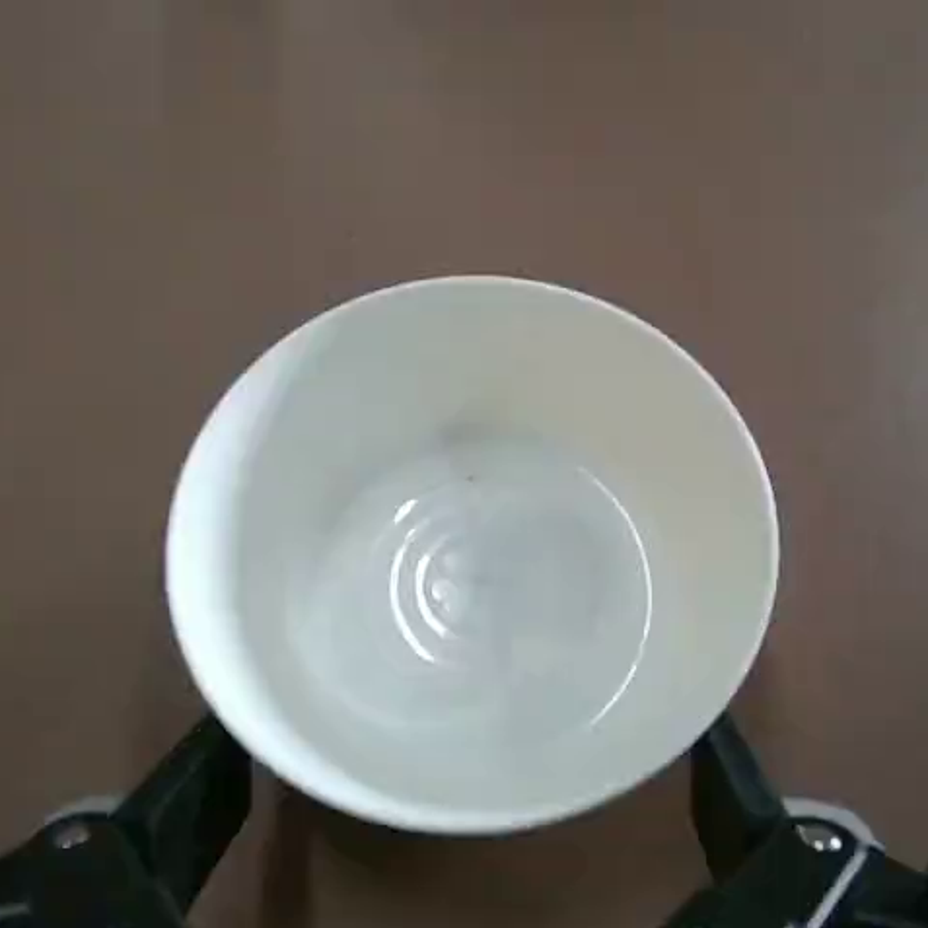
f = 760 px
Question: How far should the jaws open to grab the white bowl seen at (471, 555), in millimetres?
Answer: 114 millimetres

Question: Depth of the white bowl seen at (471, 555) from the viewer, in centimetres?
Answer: 18.5 centimetres

